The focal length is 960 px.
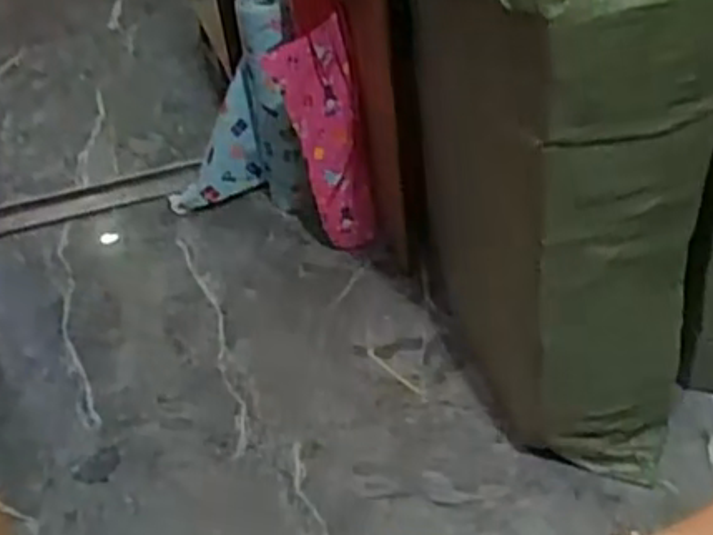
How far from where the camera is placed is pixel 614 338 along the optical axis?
1.393 m

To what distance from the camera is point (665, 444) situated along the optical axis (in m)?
1.583

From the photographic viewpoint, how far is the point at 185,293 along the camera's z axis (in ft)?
6.652

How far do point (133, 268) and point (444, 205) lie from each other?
1.033 m

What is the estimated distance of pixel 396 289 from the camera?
1963 mm

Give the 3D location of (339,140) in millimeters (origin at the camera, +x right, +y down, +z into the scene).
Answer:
(-33, -253, 1917)

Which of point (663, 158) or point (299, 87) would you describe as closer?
point (663, 158)

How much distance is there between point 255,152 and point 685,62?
1228 millimetres

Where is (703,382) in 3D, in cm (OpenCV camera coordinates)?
(60.4, 20.1, 166.2)

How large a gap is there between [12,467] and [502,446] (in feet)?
2.892

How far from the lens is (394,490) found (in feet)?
5.251

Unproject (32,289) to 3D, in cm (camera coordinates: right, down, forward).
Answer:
(-68.8, 4.7, 206.8)

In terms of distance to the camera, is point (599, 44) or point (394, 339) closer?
point (599, 44)

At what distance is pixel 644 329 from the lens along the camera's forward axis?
140.9 centimetres

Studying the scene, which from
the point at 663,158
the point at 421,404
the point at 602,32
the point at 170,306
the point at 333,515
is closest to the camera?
the point at 602,32

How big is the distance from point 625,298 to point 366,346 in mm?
650

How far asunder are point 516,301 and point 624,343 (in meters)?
0.198

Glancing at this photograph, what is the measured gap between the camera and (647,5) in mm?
1039

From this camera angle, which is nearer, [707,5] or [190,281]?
[707,5]

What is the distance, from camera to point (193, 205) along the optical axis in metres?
2.250

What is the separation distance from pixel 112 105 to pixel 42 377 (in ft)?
3.771

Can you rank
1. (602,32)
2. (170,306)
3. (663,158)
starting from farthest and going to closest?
(170,306) > (663,158) > (602,32)

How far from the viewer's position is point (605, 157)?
116.6 cm
